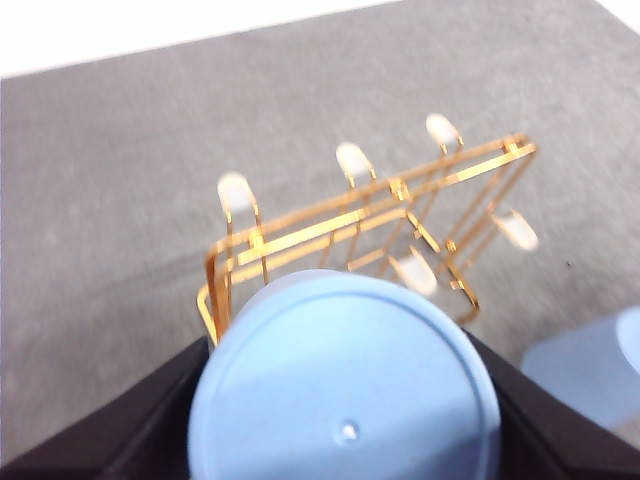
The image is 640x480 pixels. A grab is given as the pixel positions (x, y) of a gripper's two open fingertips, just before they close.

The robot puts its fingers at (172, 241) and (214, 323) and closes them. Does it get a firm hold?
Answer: No

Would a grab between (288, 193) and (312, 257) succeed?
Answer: Yes

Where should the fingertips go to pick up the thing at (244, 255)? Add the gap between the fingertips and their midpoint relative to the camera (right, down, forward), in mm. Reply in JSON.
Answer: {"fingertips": [[269, 215], [304, 258]], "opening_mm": 39, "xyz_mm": [-29, -2, 287]}

